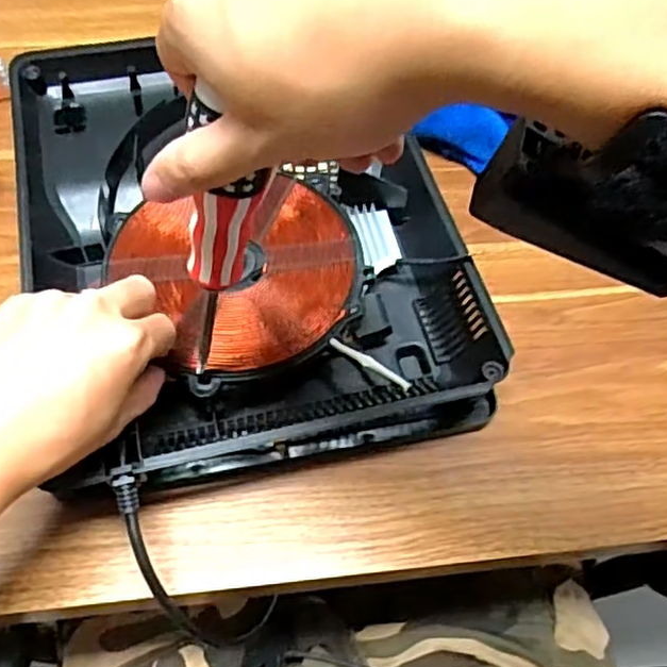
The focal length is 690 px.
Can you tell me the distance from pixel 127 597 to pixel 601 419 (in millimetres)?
311

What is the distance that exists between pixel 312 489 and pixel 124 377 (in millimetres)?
151

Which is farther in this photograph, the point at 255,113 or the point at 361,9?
the point at 255,113

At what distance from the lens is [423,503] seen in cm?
41.9

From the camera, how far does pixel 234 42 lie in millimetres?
193

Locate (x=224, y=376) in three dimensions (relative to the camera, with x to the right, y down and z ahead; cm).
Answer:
(-6.2, 2.4, 39.4)

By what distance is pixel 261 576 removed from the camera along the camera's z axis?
0.40m

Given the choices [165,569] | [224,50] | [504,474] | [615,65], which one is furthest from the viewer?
[504,474]

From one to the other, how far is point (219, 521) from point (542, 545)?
0.19m

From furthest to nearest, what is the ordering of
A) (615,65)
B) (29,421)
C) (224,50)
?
(29,421)
(224,50)
(615,65)

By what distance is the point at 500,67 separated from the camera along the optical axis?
6.37 inches

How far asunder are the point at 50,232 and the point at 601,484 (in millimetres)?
394

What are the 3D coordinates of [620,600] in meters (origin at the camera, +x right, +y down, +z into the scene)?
(0.318, 0.296, 0.779)

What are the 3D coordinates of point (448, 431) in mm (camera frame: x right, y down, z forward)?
(73, 62, 442)

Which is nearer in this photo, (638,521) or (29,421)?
(29,421)

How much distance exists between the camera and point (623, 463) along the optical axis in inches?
17.49

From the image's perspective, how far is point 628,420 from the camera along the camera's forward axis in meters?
0.46

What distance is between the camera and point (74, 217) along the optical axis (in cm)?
48.2

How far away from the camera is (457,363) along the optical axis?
1.451 feet

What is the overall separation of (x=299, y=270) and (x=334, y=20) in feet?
0.85

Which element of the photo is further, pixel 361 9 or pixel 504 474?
pixel 504 474

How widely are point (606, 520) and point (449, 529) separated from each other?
0.10 meters

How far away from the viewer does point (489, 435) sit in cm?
44.2
